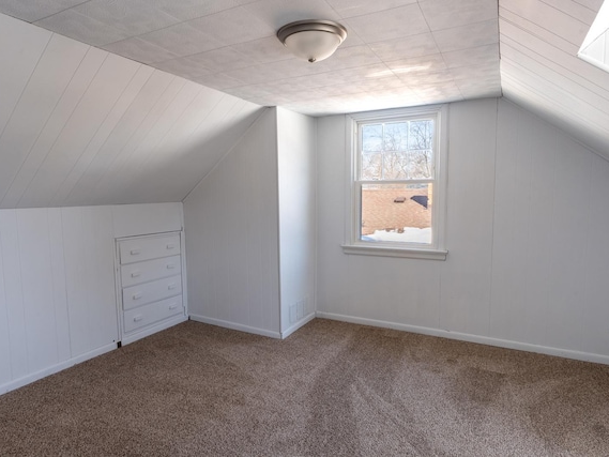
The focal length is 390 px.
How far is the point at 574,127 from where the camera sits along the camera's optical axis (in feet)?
8.75

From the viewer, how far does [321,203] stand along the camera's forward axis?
13.3 ft

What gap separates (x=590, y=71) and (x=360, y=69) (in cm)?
121

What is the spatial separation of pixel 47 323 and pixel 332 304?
252 centimetres

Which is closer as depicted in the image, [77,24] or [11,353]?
[77,24]

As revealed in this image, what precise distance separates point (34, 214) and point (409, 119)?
3.18m

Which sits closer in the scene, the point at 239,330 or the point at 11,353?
the point at 11,353

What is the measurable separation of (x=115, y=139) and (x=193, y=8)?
4.55ft

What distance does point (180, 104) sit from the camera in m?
2.70

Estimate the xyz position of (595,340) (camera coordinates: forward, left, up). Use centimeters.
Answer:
(304, -222, -86)

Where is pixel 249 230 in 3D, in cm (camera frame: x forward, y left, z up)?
(366, 51, -2)

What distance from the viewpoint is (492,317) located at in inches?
134

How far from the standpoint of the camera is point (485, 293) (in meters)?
3.41

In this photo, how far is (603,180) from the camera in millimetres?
2927

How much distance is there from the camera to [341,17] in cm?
169

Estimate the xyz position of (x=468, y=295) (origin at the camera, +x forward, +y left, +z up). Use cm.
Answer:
(348, -144, -59)

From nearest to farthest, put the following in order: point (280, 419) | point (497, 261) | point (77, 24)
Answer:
point (77, 24)
point (280, 419)
point (497, 261)

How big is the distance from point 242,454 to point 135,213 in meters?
2.36

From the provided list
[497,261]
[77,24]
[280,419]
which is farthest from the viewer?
[497,261]

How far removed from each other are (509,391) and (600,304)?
108 cm

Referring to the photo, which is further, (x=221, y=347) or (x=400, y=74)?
(x=221, y=347)

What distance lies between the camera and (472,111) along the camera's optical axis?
3327mm

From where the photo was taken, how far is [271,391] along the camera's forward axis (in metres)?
2.65
